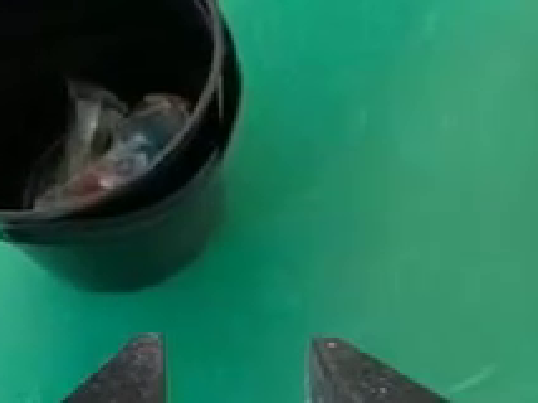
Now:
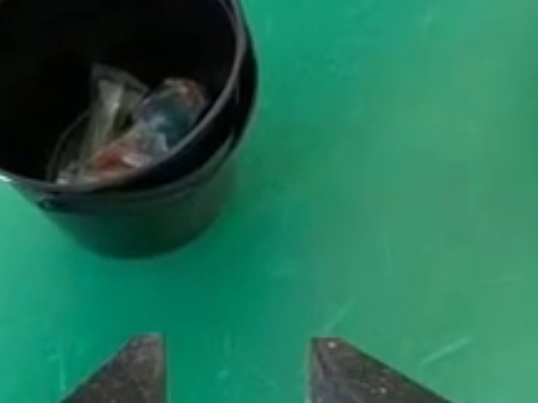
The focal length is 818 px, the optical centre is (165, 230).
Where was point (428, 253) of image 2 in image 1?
[441, 275]
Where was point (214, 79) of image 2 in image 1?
[197, 92]
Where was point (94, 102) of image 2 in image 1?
[71, 123]
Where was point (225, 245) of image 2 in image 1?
[216, 274]
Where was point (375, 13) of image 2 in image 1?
[374, 17]
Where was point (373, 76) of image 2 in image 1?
[373, 84]
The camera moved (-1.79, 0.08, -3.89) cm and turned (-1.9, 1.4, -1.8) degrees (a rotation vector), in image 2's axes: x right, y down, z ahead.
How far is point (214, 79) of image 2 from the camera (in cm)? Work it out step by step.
Match in image 1: (197, 92)
Lens distortion: small
Corrected for the turn = (197, 92) rotated by (1.9, -1.4, 1.8) degrees = (182, 65)
Shift in x = 182 − 214 = -32 px
Pixels from centre = 182 − 165 = 17 px
Depth = (focal length × move right − pixels from centre × move ahead) ÷ shift = (818 × (-1.79) − 17 × (-3.89)) ÷ (-32) = (-1464.22 − (-66.13)) ÷ (-32) = -1398.09 ÷ (-32) = 43.7 cm
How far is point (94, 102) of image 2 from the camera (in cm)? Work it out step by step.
Match in image 1: (71, 123)
Lens distortion: small
Corrected for the turn = (71, 123) rotated by (1.9, -1.4, 1.8) degrees = (54, 92)
Shift in x = 54 − 94 = -40 px
Pixels from centre = 54 − 165 = -111 px
Depth = (focal length × move right − pixels from centre × move ahead) ÷ shift = (818 × (-1.79) − (-111) × (-3.89)) ÷ (-40) = (-1464.22 − 431.79) ÷ (-40) = -1896.01 ÷ (-40) = 47.4 cm
